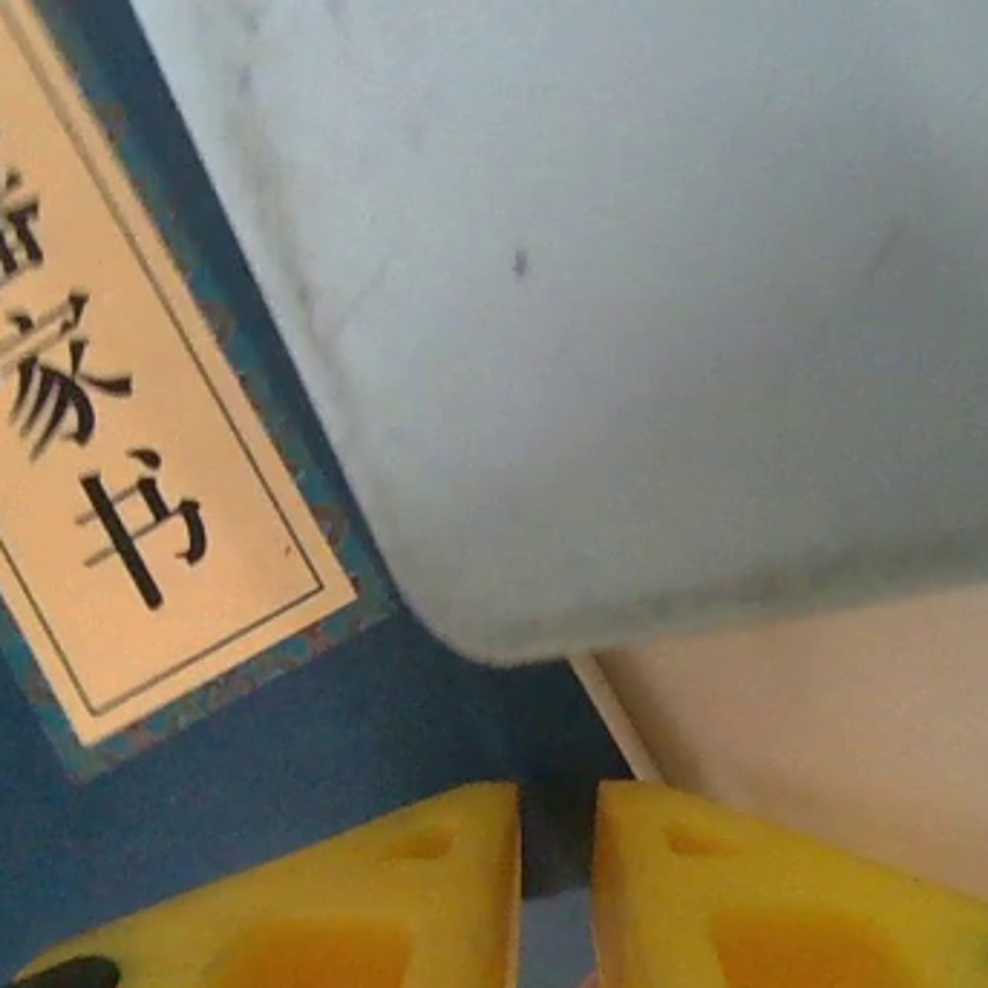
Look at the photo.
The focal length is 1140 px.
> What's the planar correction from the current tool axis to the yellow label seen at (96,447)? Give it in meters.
0.040 m left, 0.028 m up.
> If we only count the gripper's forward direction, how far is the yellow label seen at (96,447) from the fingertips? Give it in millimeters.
17 mm.
